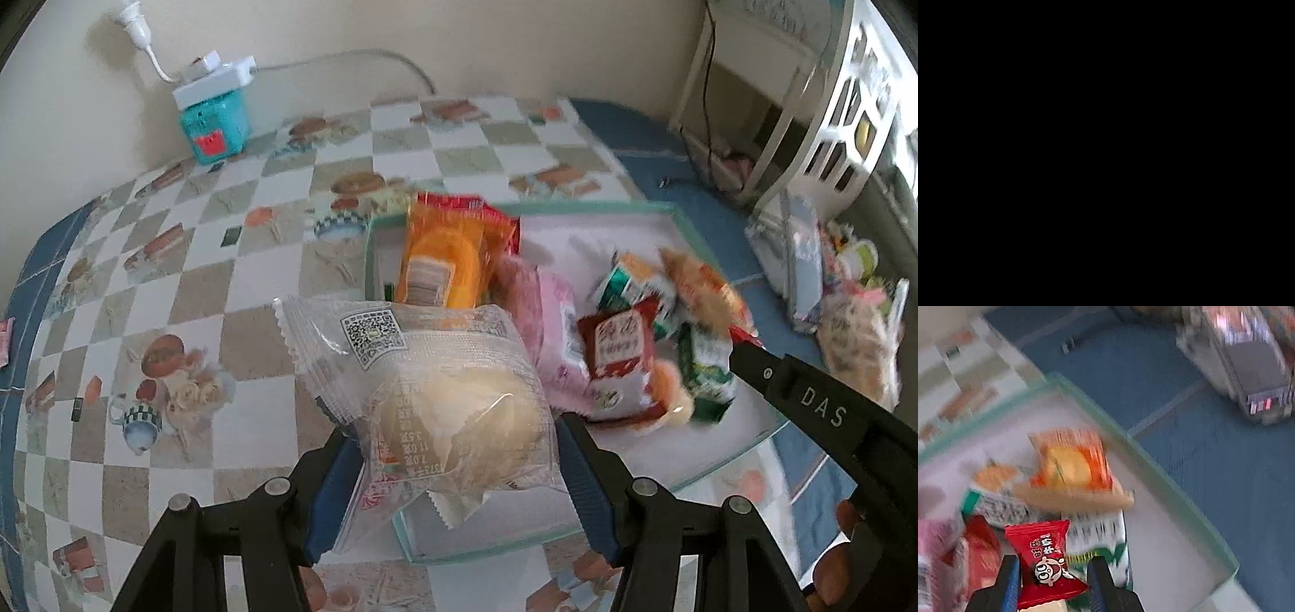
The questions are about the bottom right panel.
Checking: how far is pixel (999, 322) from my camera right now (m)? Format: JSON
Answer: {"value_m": 0.437}
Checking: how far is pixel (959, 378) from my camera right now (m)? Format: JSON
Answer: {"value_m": 0.355}
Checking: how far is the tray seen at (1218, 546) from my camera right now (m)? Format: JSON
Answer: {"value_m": 0.180}
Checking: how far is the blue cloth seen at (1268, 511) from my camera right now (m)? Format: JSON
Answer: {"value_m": 0.219}
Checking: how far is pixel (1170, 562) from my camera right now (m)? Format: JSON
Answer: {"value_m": 0.201}
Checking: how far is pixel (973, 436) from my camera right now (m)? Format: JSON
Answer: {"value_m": 0.271}
